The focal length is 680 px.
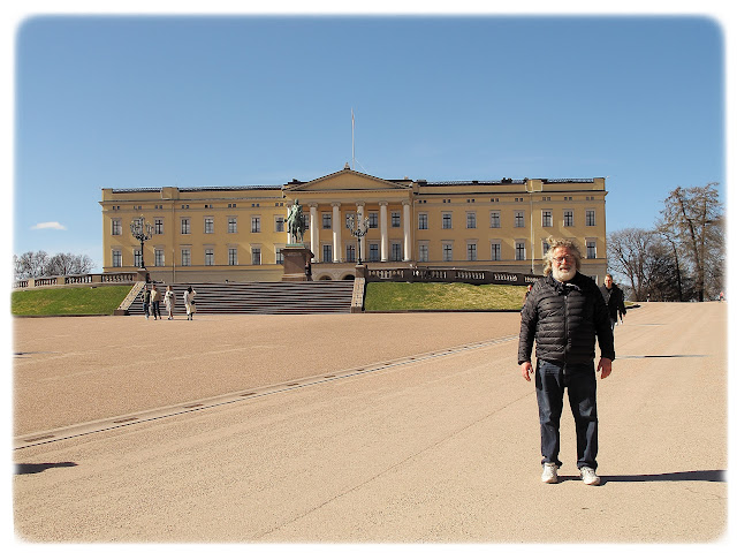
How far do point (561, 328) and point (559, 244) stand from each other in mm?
790

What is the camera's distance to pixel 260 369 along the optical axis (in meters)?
14.7

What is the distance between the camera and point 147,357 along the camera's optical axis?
57.3 ft

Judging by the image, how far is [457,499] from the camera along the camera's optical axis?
5430mm

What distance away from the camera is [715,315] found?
42.0 meters

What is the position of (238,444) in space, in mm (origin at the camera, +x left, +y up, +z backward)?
(1456, -1884, -7629)

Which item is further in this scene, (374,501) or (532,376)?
(532,376)

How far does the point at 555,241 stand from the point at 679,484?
2.35 m

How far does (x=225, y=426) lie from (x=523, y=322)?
426cm

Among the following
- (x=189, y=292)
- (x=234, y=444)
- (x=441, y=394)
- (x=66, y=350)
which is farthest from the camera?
(x=189, y=292)

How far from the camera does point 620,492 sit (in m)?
5.61

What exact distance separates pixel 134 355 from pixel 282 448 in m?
12.0

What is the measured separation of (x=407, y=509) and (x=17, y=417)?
22.2ft

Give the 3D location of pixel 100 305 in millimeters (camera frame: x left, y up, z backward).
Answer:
(19912, -2184, -50469)

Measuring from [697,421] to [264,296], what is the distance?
44.7 m

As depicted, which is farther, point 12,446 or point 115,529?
point 12,446

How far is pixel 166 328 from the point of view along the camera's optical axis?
98.3 ft

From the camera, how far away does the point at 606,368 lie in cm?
622

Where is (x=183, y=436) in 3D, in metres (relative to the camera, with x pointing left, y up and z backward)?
(2.22, -1.91, -8.13)

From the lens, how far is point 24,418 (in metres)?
9.41

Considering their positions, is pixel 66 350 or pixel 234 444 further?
pixel 66 350

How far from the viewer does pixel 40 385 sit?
489 inches

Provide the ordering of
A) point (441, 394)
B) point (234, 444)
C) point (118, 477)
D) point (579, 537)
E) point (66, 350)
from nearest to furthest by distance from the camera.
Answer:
1. point (579, 537)
2. point (118, 477)
3. point (234, 444)
4. point (441, 394)
5. point (66, 350)
